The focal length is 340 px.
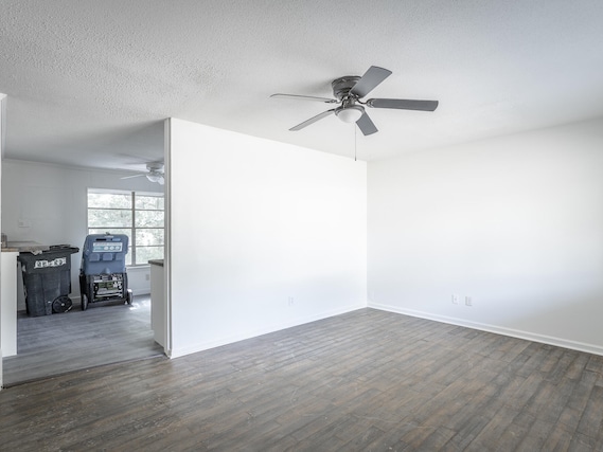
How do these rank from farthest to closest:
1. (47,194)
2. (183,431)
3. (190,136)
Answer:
(47,194), (190,136), (183,431)

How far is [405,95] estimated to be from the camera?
2.79 metres

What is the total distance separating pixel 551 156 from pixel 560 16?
2429 millimetres

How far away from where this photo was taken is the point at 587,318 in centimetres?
353

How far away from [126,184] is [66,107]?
372 cm

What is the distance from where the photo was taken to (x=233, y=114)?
3.27 metres

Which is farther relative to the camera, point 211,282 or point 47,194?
point 47,194

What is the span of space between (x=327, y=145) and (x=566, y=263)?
9.82 feet

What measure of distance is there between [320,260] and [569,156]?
3.09m

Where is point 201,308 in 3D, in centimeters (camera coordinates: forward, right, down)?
(360, -105, 87)

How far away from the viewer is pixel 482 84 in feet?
8.54

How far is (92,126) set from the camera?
142 inches

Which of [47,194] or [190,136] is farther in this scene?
[47,194]

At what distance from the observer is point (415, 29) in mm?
1886

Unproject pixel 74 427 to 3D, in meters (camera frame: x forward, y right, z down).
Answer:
(2.19, -1.46, 1.29)

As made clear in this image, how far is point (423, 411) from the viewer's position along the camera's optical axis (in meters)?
2.39

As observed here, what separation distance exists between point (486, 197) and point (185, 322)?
12.5ft

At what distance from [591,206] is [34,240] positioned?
7.65 metres

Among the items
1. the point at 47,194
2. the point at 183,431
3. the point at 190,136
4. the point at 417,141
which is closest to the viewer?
the point at 183,431

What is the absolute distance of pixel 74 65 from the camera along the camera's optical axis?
2.26m

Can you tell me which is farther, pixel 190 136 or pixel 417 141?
pixel 417 141

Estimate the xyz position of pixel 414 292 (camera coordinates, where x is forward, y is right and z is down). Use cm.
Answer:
(495, 163, 96)

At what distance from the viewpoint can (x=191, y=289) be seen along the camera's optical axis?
11.6 feet
